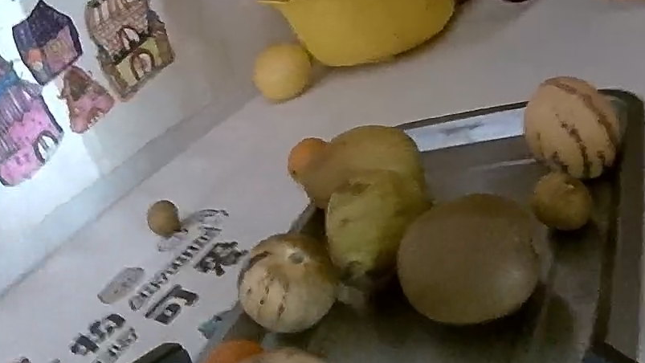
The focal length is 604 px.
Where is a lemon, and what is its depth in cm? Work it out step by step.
Position in the image: (283, 70)
Opposite edges: (253, 72), (314, 72)
Span in the image = 314 - 253 = 61 px
Real span ≈ 6.3 cm
Distance = focal length · real span / span in the image = 604 · 6.3 / 61 = 62.4 cm
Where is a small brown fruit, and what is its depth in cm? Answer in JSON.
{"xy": [163, 217], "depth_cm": 44.0}
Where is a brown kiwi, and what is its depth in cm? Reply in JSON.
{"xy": [468, 271], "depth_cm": 23.7}
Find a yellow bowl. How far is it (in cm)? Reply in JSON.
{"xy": [372, 5], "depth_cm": 54.2}
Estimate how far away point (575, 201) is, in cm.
27.4
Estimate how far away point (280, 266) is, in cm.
28.3
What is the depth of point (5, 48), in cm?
43.3
